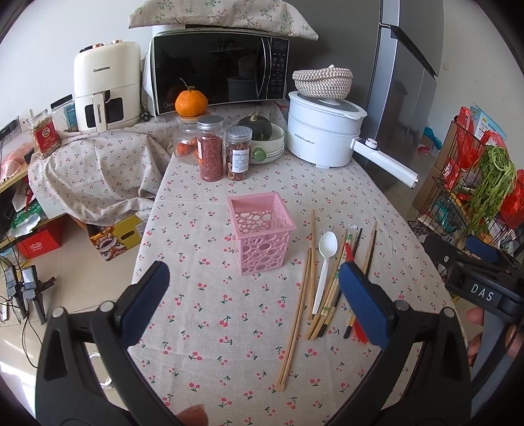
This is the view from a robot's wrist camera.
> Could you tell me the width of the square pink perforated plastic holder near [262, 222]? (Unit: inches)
3.0
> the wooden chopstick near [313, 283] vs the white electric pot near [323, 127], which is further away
white electric pot
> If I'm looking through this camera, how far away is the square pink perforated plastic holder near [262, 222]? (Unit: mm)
327
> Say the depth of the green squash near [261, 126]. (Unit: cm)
49.6
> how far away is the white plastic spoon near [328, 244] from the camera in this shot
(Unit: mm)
340
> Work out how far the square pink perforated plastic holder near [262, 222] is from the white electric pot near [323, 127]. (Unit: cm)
30.6
